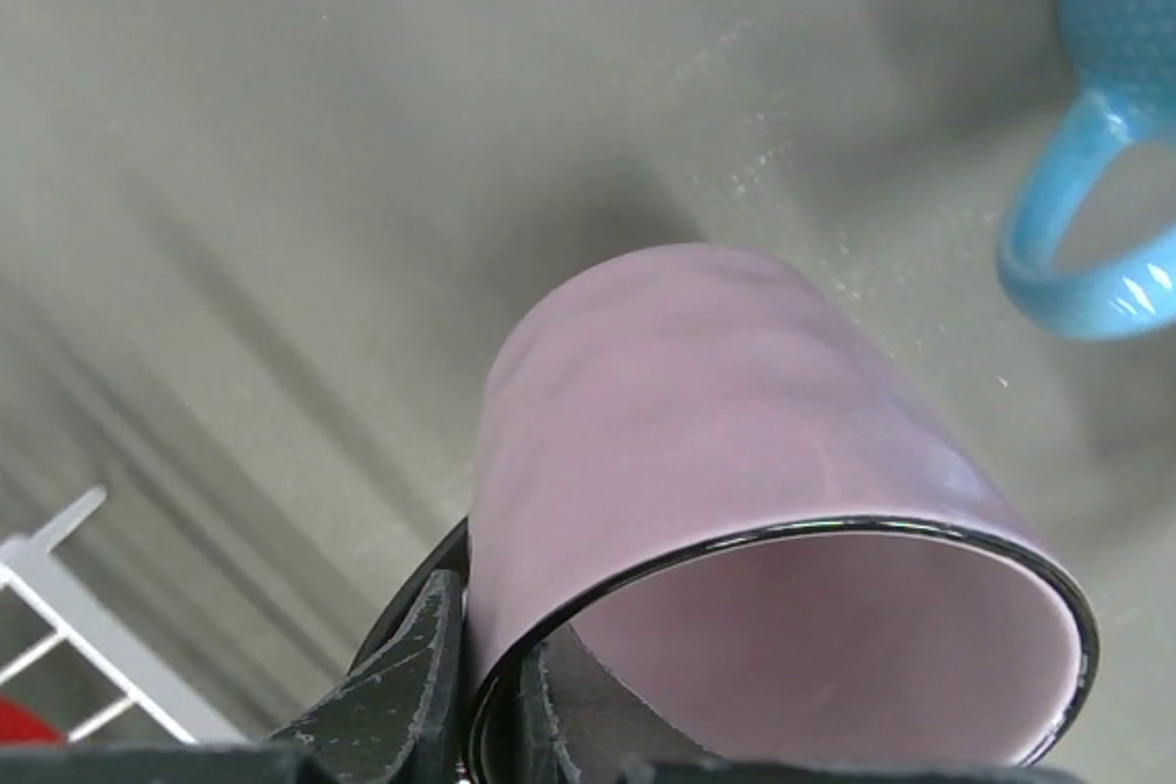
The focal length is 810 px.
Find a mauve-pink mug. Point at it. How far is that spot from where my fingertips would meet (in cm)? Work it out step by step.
Where the fingertips would meet: at (495, 589), depth ≈ 14.9 cm
Mauve-pink mug: at (719, 487), depth ≈ 10.1 cm
Forward = object depth − fingertip depth = 10.1 − 14.9 = -4.8 cm
Right of the fingertips ≈ 2.9 cm
Down from the fingertips ≈ -1.9 cm
Straight-line distance = √(forward² + right² + down²) = √((-4.8)² + 2.9² + (-1.9)²) = 5.9 cm
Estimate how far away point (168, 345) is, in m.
0.226
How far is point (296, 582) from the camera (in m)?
0.259
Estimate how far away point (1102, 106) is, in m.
0.167
